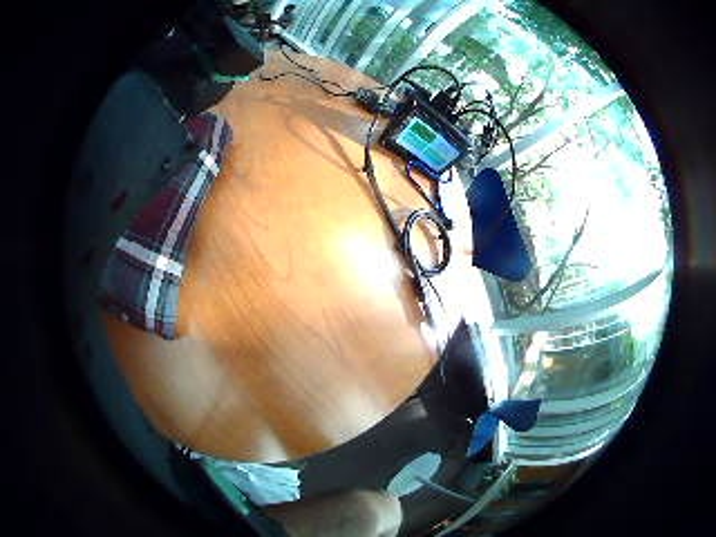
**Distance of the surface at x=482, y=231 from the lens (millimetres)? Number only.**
312

